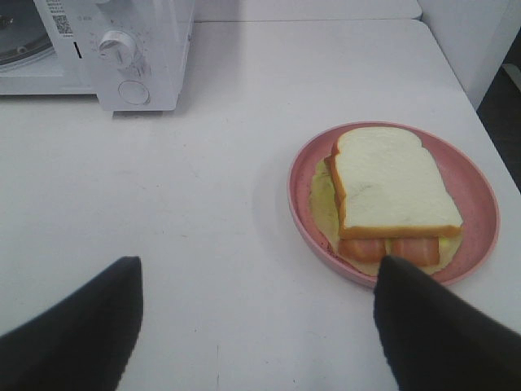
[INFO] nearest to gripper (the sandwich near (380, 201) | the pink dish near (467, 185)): sandwich
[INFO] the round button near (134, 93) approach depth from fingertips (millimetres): 404
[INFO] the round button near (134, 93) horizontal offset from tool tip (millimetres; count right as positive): -144
